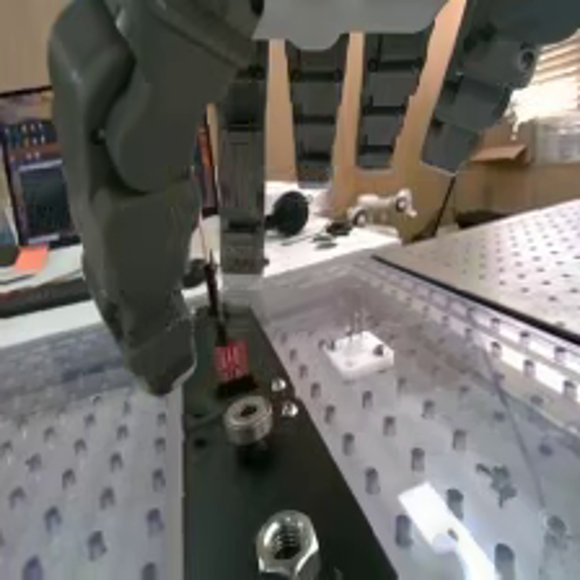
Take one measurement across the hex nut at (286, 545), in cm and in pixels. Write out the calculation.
Actual size ~ 1.9 cm
Edges: (257, 545), (317, 545)
Size in pixels = 317 - 257 = 60 px
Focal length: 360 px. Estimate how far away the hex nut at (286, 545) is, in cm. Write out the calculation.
Depth = focal length * actual size / size in pixels = 360 * 1.9 / 60 = 11.4 cm
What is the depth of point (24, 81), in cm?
216.5
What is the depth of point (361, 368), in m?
0.23
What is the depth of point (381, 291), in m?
0.36
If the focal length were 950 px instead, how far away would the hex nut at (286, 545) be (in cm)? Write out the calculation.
Depth = focal length * actual size / size in pixels = 950 * 1.9 / 60 = 30.1 cm
